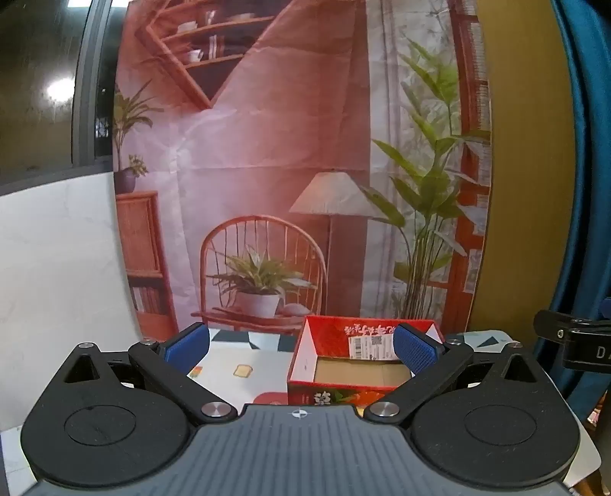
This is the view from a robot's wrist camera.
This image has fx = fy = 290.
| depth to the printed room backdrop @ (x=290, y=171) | 785 mm. |
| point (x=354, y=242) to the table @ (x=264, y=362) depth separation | 155 mm. |
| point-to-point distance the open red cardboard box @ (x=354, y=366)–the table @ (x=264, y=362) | 225 mm. |
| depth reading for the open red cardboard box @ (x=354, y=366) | 641 mm. |
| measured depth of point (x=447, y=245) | 791 mm. |
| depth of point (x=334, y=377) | 612 mm. |
